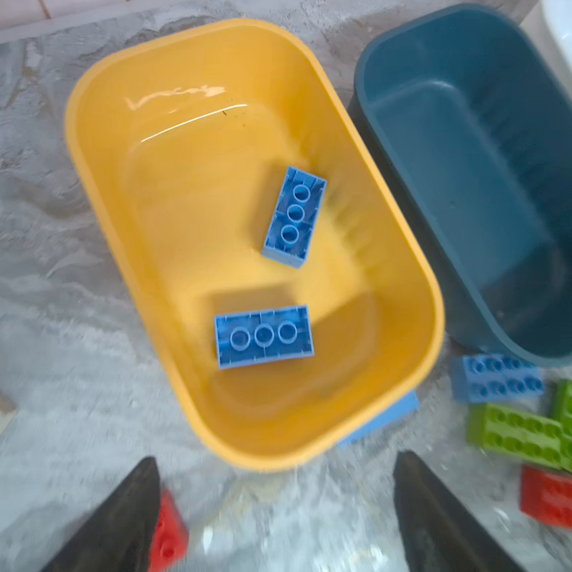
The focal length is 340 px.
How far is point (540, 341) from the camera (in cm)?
24.8
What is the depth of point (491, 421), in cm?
24.9
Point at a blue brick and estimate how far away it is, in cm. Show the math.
Location: (264, 336)
Opposite edges: (216, 342), (310, 330)
Span in the image = sqrt((310 - 216)^2 + (342 - 330)^2) = 95 px
Real span: about 6.4 cm
Depth = focal length * real span / span in the image = 340 * 6.4 / 95 = 22.9 cm
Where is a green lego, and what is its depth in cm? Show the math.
Location: (512, 432)
Opposite edges: (468, 421), (560, 445)
Span in the image = sqrt((560 - 468)^2 + (445 - 421)^2) = 95 px
Real span: about 6.8 cm
Depth = focal length * real span / span in the image = 340 * 6.8 / 95 = 24.3 cm
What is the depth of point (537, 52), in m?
0.263
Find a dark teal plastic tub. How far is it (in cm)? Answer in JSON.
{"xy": [526, 219], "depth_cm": 30.7}
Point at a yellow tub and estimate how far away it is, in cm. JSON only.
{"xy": [194, 114], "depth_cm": 26.8}
